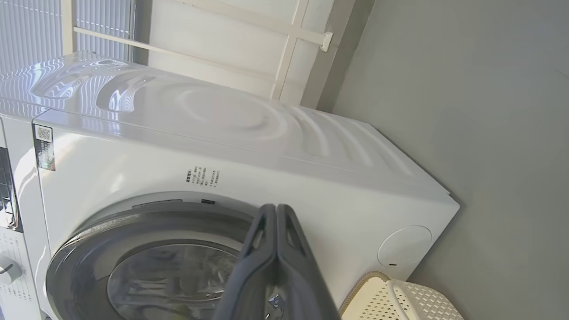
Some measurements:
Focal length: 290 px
Q1. How far is the surface at column 24, row 198 from where the picture was taken (millimetres)?
A1. Around 389 millimetres.

Q2. how much behind the surface at column 433, row 118 is the surface at column 181, row 62
Report lengths in millimetres.
A2. Around 511 millimetres.

Q3. what depth is the surface at column 395, row 167 at
Report lengths in millimetres.
A3. Around 569 millimetres.

Q4. the depth at the surface at column 190, row 193 (millimetres)?
A4. Around 420 millimetres.

